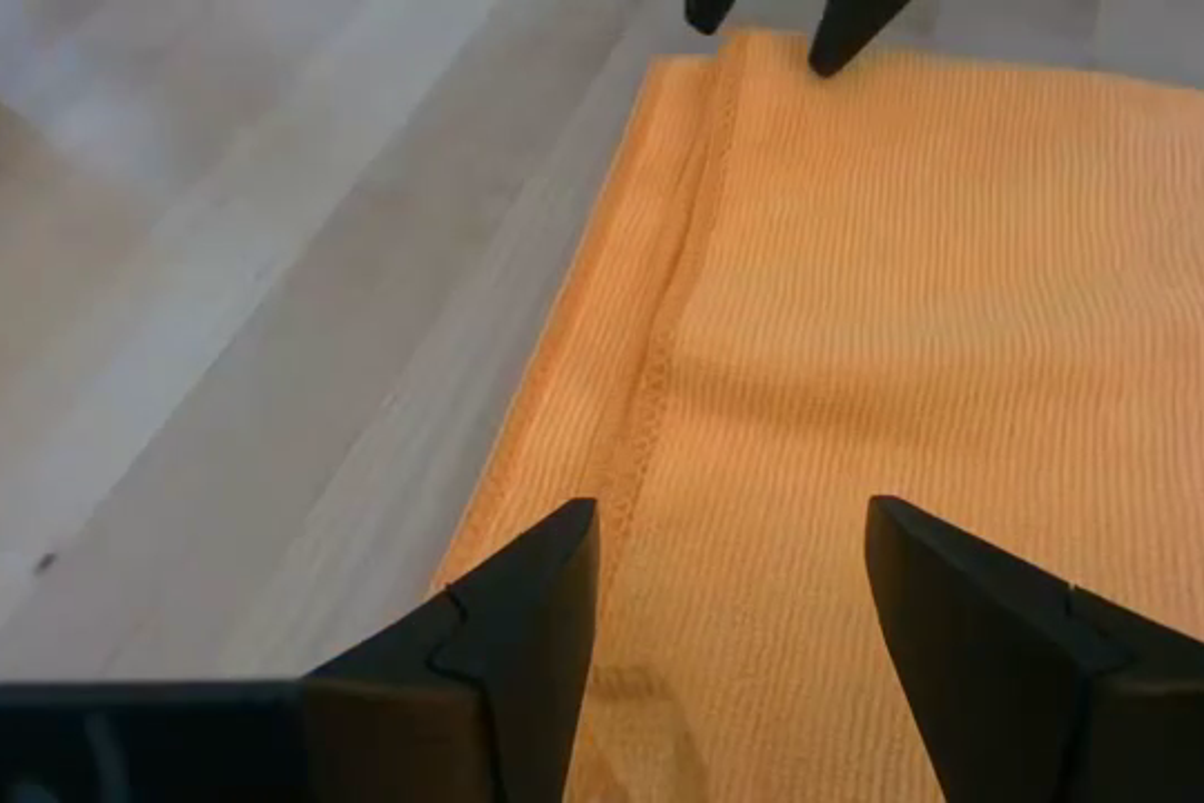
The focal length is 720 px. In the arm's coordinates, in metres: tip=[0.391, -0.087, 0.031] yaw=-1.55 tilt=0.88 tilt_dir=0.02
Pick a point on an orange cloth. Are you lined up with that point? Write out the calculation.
Orange cloth: pixel (928, 291)
Where the gripper would land if it went straight down: (724, 591)
Offset right in the image ≈ 0.049 m
Offset up in the image ≈ 0.069 m
Image right, in the arm's axes = (cos(yaw), sin(yaw)) = (cos(-1.55), sin(-1.55)) = (0.021, -1.000)
Image up, in the arm's axes = (-sin(yaw), cos(yaw)) = (1.000, 0.021)
Move = offset right * image right + offset up * image up = 0.049 * (0.021, -1.000) + 0.069 * (1.000, 0.021) = (0.070, -0.048) m
Target = tip + move = (0.391, -0.087) + (0.070, -0.048) = (0.461, -0.135) m
Distance to move = sqrt(0.070^2 + (-0.048)^2) = 0.085 m
Lined up (within 0.02 m)? 0.085 >= 0.02, so no
